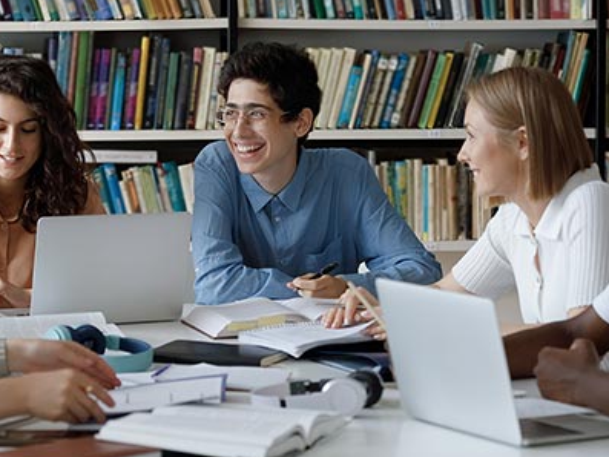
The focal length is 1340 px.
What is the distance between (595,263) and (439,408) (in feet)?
2.60

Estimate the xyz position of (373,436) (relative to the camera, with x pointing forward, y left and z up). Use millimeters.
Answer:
(1628, -83, -250)

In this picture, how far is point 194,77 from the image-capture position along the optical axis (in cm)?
403

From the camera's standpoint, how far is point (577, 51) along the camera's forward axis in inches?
163

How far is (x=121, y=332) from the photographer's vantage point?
242 centimetres

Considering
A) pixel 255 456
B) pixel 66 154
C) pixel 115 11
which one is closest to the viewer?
pixel 255 456

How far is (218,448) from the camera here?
1460 mm

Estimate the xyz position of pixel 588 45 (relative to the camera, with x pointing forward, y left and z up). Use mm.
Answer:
(4192, -876, 567)

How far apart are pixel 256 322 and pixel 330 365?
336 millimetres

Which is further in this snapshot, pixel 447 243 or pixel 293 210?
pixel 447 243

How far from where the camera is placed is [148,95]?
403cm

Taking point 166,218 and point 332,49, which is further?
point 332,49

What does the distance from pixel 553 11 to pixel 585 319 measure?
2260 millimetres

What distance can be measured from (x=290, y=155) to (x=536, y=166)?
0.82m

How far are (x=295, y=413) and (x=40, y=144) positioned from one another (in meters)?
1.49

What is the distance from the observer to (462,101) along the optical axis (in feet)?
13.6

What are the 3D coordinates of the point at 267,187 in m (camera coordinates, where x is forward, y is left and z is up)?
(3.11, 0.09, 0.09)

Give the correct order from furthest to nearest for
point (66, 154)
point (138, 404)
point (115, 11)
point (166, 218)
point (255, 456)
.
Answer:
point (115, 11) → point (66, 154) → point (166, 218) → point (138, 404) → point (255, 456)

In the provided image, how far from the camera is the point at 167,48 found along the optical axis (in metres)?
4.01

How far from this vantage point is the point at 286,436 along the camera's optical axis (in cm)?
149

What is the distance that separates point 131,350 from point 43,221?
0.43 m

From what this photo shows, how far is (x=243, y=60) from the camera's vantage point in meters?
3.12

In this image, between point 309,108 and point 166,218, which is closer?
point 166,218
